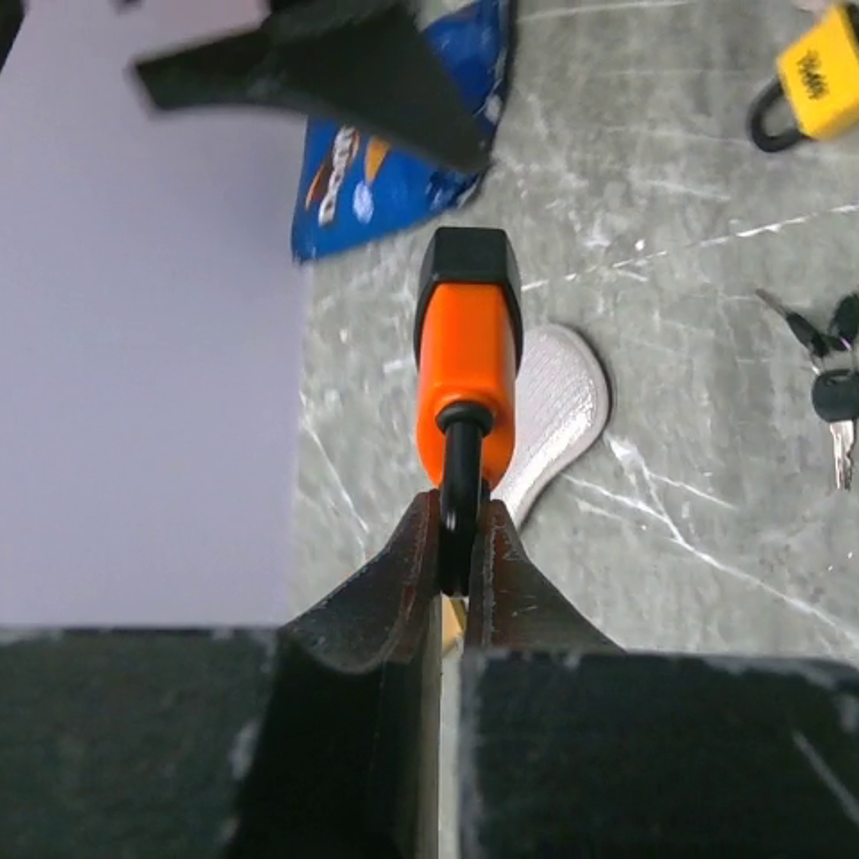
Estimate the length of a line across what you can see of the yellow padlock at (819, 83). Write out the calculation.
Actual span ≈ 4.8 cm
Endpoints: (787, 48), (856, 123)
Span in pixels = √((856 − 787)² + (123 − 48)²) = 102 px
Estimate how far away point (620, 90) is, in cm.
43.5
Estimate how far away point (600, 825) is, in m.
0.03
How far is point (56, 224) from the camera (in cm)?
61.0
